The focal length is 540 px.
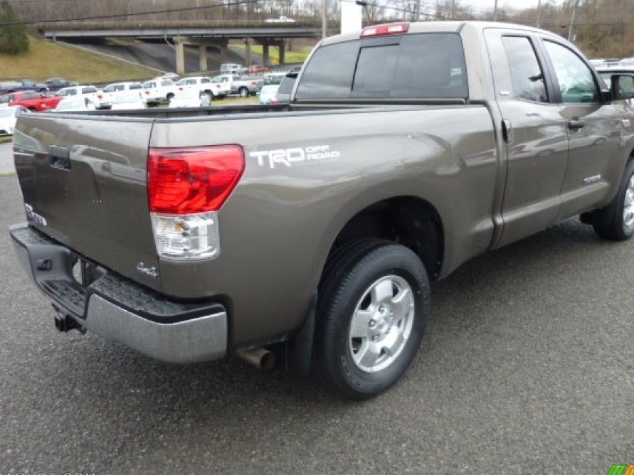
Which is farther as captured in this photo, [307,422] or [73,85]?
[73,85]

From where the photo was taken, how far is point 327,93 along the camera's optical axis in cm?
423

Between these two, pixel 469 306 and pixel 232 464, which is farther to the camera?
pixel 469 306

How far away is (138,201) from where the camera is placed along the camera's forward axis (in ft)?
6.92

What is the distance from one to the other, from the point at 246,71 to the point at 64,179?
64411 millimetres

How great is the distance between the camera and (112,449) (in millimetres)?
2498

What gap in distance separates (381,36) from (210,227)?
2.45 meters

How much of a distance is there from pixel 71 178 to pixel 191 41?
269 feet

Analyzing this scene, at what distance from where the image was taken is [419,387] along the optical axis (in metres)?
2.97

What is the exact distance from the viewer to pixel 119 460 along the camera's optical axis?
2428 mm

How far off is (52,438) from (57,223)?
3.46 ft

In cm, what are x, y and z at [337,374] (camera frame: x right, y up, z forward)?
(10, -66, 259)

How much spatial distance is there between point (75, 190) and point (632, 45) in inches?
3282

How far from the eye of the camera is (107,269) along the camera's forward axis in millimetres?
2501

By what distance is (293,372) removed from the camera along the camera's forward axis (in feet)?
8.58

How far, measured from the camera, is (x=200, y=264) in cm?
204

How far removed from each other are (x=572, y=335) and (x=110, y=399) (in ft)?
9.28

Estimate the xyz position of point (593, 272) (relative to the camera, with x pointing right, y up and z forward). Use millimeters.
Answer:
(2307, -293, 4493)

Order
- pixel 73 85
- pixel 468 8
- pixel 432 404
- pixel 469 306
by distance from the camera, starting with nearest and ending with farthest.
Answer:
pixel 432 404 → pixel 469 306 → pixel 73 85 → pixel 468 8

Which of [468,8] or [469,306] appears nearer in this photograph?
[469,306]

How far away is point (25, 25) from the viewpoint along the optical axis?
66.4 metres

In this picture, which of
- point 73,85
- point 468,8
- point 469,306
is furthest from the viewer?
point 468,8

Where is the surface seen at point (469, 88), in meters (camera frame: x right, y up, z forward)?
(0.95, 0.92, 3.29)
